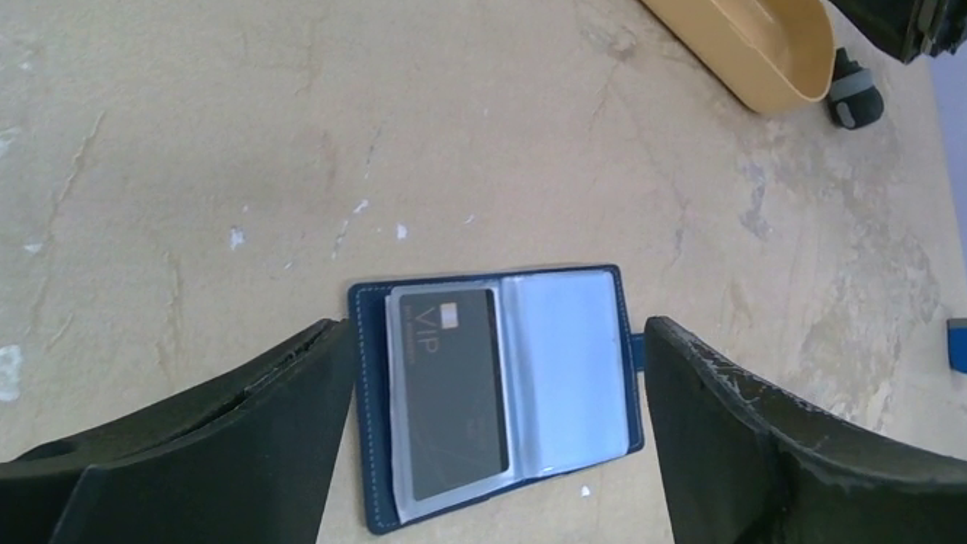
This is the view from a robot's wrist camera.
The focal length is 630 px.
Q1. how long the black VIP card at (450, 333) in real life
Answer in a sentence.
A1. The actual length of the black VIP card at (450, 333) is close to 8.5 cm.

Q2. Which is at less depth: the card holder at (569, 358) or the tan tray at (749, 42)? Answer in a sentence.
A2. Of the two, the card holder at (569, 358) and the tan tray at (749, 42), the one nearest the camera is the card holder.

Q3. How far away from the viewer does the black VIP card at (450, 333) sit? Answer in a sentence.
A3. The black VIP card at (450, 333) sits 28.0 cm from the camera.

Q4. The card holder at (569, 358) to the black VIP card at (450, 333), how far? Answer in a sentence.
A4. A string stretched from the card holder at (569, 358) to the black VIP card at (450, 333) would measure 6.9 cm.

